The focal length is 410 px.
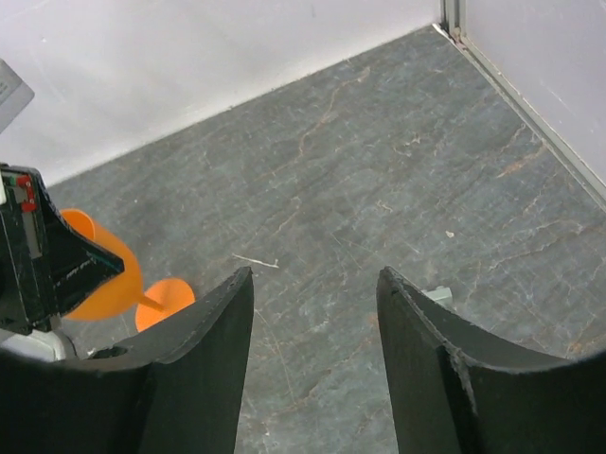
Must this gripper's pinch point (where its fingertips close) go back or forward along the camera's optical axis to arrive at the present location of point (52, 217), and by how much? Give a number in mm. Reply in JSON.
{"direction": "forward", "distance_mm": 113}

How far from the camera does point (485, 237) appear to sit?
0.43m

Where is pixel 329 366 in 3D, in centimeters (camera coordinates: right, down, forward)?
(2.6, 13.9, 40.7)

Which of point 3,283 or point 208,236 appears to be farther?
point 208,236

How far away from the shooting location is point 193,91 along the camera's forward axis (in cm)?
68.8

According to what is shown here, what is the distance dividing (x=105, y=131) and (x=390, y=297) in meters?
0.72

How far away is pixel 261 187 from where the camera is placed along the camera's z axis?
570mm

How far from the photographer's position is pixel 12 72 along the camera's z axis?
22.2cm

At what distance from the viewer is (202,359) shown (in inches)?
3.28

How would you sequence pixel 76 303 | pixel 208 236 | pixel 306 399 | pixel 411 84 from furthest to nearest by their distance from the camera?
pixel 411 84
pixel 208 236
pixel 306 399
pixel 76 303

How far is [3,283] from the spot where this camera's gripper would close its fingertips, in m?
0.19

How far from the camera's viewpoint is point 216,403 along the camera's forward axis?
0.306ft

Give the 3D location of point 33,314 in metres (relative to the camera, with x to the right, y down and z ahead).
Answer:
(-0.157, 0.051, 0.244)

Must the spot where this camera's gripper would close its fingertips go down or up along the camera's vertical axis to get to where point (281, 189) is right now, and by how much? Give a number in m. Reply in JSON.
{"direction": "up", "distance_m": 0.068}

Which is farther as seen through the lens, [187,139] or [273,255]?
[187,139]

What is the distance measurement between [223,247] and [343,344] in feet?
0.68

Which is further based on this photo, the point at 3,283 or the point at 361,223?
the point at 361,223

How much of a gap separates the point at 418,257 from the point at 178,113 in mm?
491

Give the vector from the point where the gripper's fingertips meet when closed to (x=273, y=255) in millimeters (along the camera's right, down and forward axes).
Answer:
(-40, 18, 352)

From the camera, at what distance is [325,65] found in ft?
2.22

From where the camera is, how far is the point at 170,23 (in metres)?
0.60

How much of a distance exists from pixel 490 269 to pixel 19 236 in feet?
1.28

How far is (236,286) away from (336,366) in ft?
1.02

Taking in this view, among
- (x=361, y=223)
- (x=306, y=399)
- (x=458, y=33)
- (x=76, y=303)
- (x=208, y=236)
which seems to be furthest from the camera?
(x=458, y=33)

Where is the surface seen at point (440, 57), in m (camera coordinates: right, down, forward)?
(0.206, -0.254, 0.601)

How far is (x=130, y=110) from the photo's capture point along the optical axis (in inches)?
27.22

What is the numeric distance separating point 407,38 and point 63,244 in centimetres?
58.7
